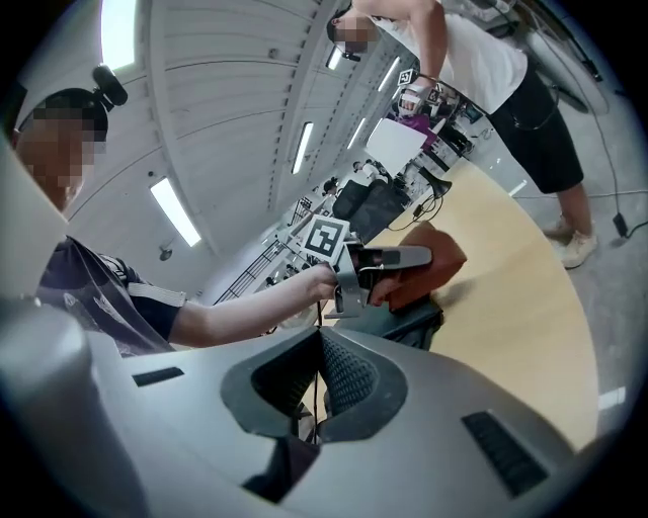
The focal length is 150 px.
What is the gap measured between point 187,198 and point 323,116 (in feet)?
11.350

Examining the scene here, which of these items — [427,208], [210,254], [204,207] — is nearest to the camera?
[427,208]

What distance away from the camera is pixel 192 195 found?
1.598m

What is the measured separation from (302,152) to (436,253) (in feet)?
11.233

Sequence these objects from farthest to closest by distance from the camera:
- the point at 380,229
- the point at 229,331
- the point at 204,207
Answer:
the point at 204,207 → the point at 380,229 → the point at 229,331

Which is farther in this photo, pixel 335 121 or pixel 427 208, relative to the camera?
pixel 335 121

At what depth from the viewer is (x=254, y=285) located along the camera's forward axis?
12.751 feet

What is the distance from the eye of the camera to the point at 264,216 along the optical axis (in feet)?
13.549

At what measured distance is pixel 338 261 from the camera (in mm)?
204

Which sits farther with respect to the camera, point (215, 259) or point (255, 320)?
point (215, 259)

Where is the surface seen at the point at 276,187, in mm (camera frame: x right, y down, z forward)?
(-1108, -1685, 3503)

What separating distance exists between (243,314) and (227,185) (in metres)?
2.798

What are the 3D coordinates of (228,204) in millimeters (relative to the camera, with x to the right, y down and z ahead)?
(-1787, -979, 2580)

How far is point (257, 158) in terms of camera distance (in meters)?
2.395

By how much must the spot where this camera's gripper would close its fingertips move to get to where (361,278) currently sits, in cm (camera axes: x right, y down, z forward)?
(6.3, -2.1, 10.4)

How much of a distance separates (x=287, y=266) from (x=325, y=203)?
2.179 metres

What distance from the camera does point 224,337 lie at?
234 mm

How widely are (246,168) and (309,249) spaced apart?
2.937 m

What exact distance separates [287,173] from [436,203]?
355.9cm

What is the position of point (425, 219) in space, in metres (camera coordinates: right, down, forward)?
(0.412, -0.147, 0.532)

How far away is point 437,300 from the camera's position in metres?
0.258

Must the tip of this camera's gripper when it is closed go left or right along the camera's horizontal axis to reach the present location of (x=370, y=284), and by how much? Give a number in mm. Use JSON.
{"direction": "right", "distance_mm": 76}

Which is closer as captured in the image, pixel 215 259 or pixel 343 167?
pixel 215 259

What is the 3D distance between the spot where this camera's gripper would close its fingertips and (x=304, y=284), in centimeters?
14.4

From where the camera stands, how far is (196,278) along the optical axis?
2.990 meters

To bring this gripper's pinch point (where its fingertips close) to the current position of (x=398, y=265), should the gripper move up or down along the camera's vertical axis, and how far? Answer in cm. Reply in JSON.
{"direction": "up", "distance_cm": 4.0}

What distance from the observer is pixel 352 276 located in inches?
7.66
